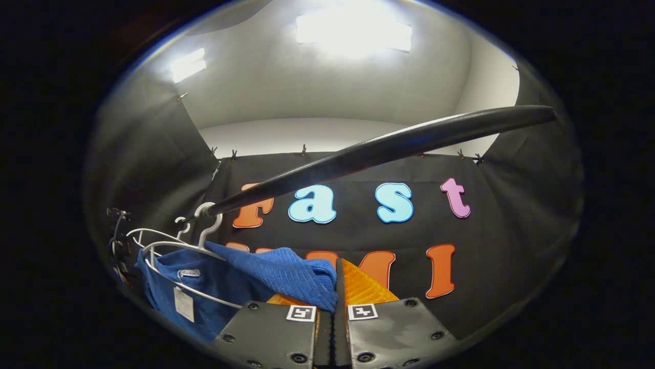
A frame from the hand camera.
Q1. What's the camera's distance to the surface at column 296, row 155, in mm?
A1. around 1165 mm

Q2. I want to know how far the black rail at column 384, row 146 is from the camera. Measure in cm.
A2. around 10.4 cm

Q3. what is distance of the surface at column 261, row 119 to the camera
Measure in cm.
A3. around 217.7 cm

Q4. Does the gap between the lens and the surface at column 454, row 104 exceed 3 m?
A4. no

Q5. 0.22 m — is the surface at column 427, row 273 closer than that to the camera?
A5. no

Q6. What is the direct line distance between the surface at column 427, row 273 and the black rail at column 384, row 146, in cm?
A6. around 75.2 cm

